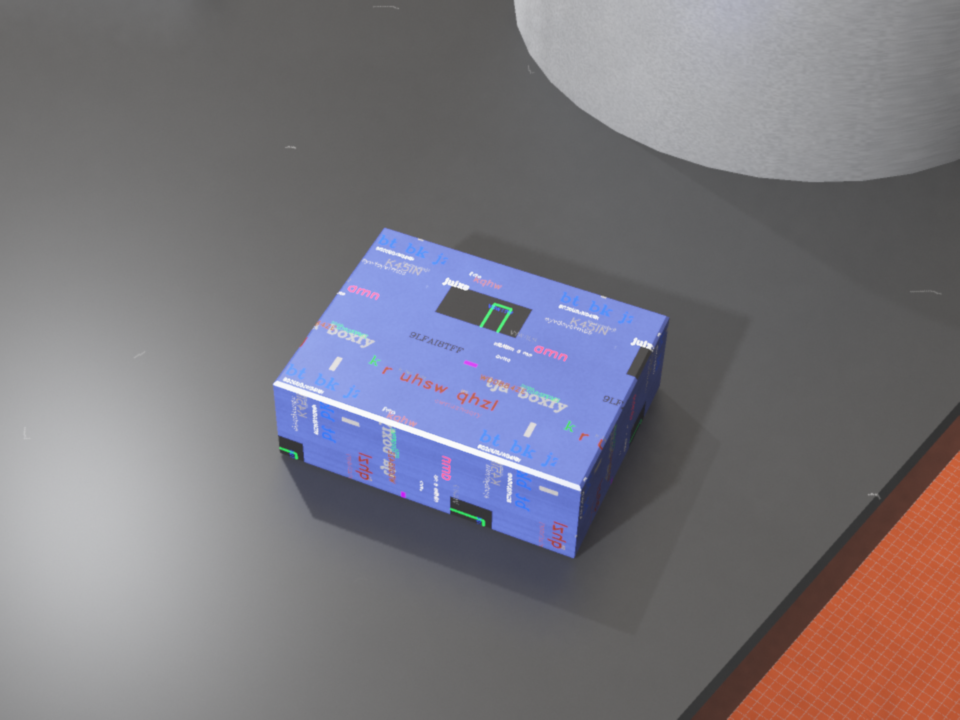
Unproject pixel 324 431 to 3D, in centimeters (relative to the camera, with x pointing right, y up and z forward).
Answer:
(-4.1, -1.9, 45.4)

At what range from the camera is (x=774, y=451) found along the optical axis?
0.474 m

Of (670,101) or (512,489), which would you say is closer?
(512,489)

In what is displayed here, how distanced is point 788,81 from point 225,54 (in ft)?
0.642

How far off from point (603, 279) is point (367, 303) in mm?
85

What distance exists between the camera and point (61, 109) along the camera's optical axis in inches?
22.46

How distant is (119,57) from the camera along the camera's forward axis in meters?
0.591

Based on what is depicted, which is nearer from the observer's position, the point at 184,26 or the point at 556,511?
the point at 556,511

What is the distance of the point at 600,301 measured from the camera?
1.547 ft

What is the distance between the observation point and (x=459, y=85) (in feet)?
1.916

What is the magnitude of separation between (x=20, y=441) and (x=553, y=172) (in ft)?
0.624

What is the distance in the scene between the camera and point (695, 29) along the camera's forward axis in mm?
522

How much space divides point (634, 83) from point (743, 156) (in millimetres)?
42

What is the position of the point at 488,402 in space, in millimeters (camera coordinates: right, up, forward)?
(2, -11, 445)

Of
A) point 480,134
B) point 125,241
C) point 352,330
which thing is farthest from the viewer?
point 480,134

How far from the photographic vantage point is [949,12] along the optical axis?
0.509 m

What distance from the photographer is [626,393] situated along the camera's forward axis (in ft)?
1.470
